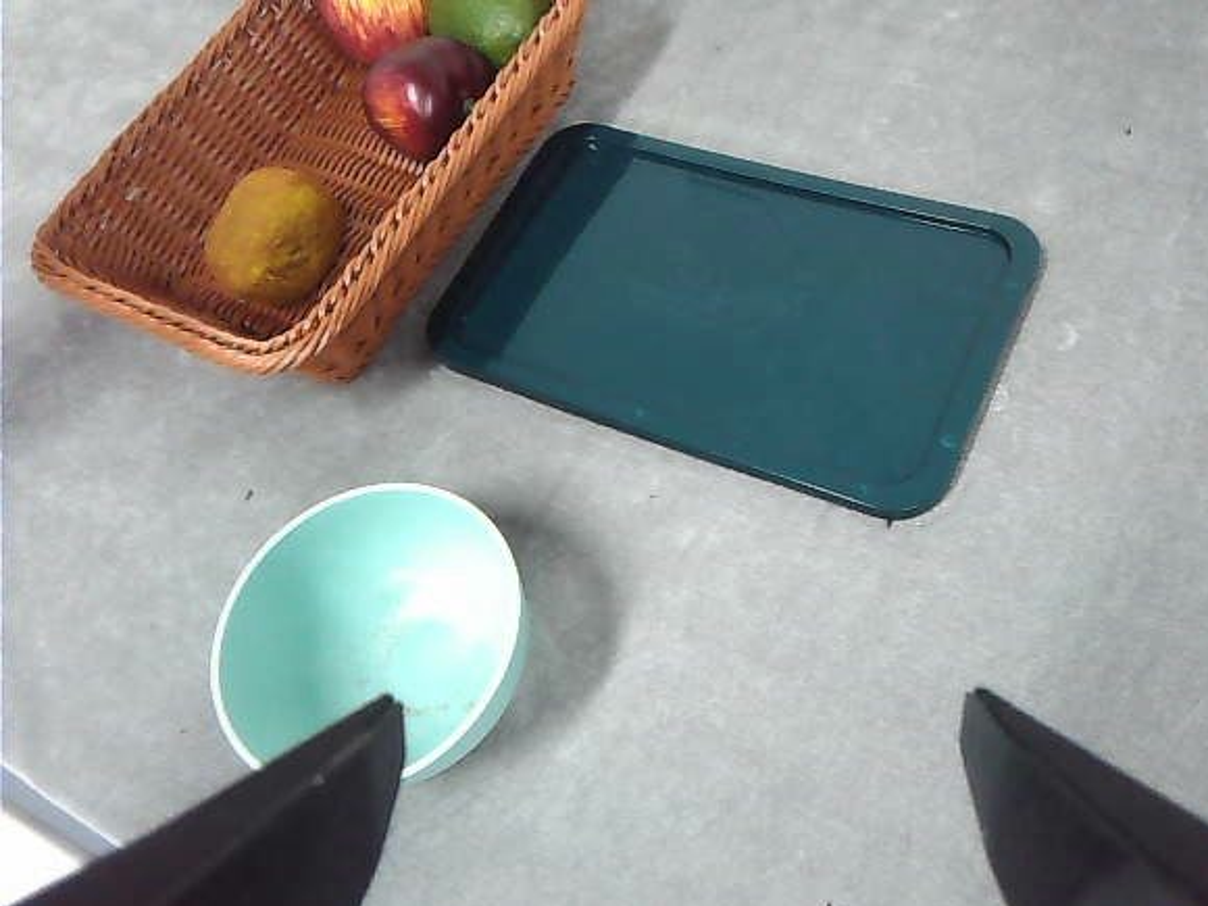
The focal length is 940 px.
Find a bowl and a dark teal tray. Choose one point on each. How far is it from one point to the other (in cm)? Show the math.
Bowl: at (386, 592), depth ~ 41.0 cm
Dark teal tray: at (802, 332), depth ~ 43.4 cm
Difference in the image plane ~ 21.9 cm
Depth difference = 43.4 - 41.0 = 2.4 cm
Straight-line distance = sqrt(difference in the image plane**2 + depth difference**2) = sqrt(21.9**2 + 2.4**2) = 22.0 cm
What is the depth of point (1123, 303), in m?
0.416
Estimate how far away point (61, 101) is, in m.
0.620
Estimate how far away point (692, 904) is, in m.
0.338
